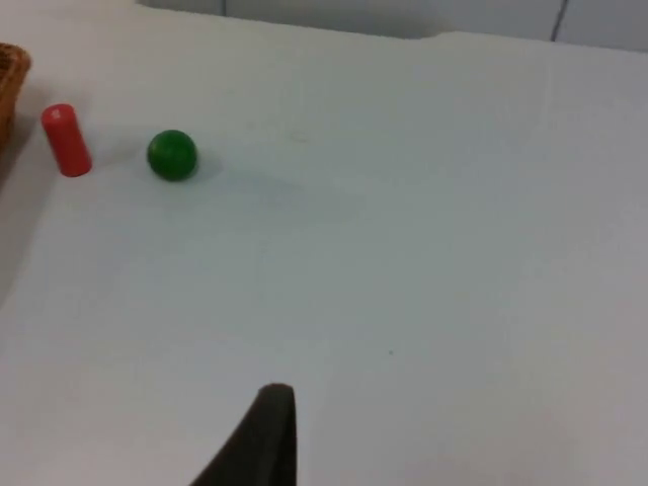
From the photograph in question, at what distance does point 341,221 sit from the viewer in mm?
538

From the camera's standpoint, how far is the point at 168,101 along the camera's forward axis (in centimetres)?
65.5

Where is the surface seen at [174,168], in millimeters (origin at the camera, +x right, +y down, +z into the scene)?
(-132, -83, 553)

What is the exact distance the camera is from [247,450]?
0.289 feet

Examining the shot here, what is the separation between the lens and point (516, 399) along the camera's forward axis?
427 mm

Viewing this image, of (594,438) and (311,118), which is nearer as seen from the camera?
(594,438)

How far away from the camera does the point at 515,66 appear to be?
689 millimetres

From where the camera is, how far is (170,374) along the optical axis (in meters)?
0.443

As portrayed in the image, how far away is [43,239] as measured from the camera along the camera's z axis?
528 mm

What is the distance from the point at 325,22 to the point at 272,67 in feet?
0.454

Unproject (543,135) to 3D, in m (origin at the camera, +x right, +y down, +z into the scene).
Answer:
(0.216, -0.123, 0.610)

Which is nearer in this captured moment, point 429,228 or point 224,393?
point 224,393

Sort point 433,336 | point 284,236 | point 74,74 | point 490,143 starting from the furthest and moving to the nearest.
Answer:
point 74,74, point 490,143, point 284,236, point 433,336

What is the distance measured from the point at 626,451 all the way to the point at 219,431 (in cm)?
26.6

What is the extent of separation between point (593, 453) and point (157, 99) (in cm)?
52.4

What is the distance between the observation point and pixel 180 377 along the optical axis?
1.446 ft

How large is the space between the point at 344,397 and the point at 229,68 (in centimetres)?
42.7

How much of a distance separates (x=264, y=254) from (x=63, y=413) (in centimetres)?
19.1

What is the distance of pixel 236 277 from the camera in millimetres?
498

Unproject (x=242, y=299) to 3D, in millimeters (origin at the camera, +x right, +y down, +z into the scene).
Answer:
(-63, 30, 485)

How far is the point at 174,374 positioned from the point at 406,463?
0.173 m

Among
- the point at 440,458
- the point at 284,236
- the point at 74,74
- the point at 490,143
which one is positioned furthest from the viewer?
the point at 74,74

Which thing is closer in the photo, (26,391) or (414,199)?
(26,391)
